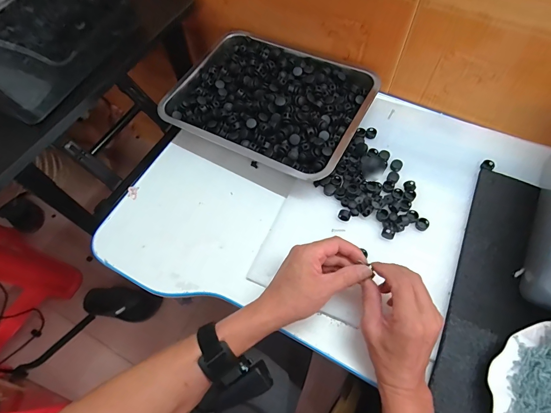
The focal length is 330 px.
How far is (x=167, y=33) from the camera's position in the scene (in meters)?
0.607

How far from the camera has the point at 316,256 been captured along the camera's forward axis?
1.266 ft

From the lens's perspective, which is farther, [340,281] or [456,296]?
[456,296]

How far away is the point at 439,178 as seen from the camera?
19.93 inches

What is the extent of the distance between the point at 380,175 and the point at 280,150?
15.7 centimetres

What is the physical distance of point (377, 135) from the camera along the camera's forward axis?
54.3 centimetres

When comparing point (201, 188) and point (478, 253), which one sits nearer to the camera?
point (478, 253)

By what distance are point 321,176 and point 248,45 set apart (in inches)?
12.42

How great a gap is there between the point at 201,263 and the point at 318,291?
18.4 centimetres

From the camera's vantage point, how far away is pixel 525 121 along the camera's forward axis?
0.506m

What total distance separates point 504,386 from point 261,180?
1.305 ft

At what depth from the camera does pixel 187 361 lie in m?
0.353

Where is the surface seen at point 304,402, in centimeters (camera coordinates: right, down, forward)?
(8.6, 57.8, 98.2)

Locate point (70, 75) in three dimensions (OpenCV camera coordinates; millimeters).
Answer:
(-322, -205, 524)

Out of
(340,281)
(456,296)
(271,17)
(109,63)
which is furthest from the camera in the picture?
(271,17)

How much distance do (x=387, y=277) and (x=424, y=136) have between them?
29.0cm

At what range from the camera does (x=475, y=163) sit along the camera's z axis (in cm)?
51.4

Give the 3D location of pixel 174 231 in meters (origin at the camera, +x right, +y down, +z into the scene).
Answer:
(-0.152, 0.038, 0.503)

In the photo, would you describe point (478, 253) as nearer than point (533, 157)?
Yes

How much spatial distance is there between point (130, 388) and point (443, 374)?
0.343 metres

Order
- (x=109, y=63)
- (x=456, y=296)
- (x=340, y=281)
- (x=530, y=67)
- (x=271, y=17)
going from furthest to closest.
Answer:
(x=271, y=17) → (x=109, y=63) → (x=530, y=67) → (x=456, y=296) → (x=340, y=281)

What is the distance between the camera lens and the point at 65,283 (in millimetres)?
1061

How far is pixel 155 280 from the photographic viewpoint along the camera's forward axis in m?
0.467
